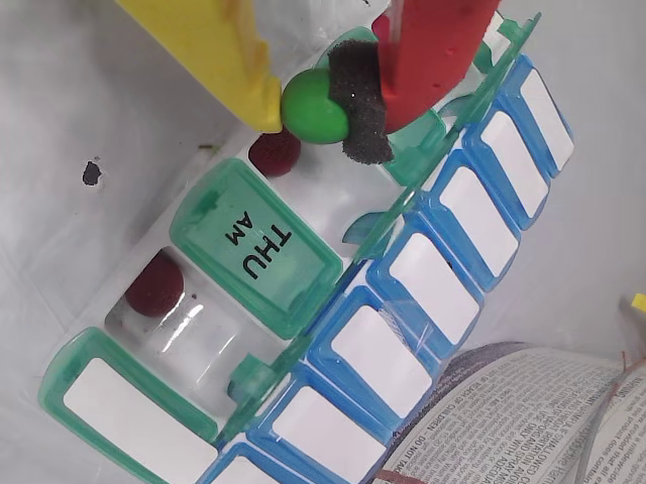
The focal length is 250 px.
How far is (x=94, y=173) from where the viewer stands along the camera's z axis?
130mm

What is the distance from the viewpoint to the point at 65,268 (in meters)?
0.131

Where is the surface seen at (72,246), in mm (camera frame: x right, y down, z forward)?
(-129, 2, 131)

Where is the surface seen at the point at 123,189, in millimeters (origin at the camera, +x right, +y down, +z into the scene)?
(-103, -28, 133)

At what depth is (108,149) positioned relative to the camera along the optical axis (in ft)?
0.428

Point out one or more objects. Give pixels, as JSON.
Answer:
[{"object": "small bright green ball", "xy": [314, 106]}, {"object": "dark red ball", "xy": [274, 152]}]

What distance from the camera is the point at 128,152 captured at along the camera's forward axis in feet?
0.434

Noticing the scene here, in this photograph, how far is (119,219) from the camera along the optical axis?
0.133 m

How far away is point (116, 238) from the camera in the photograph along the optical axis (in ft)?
0.437

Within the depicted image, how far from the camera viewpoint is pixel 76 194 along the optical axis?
0.130m

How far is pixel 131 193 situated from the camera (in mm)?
134

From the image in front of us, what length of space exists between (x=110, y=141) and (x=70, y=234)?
54 mm
